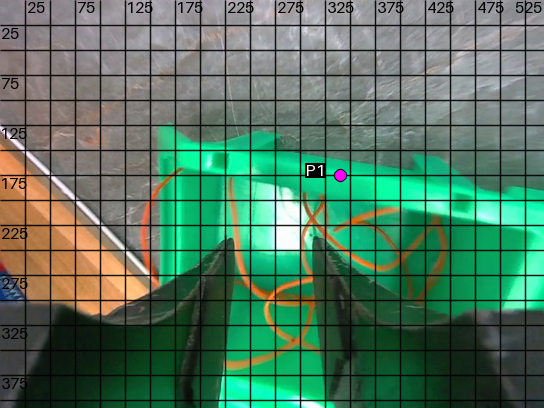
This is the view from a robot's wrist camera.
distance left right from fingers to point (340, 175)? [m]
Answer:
Just about 0.025 m to the right.
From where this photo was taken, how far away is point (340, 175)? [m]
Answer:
The camera is 0.121 m from point (340, 175).
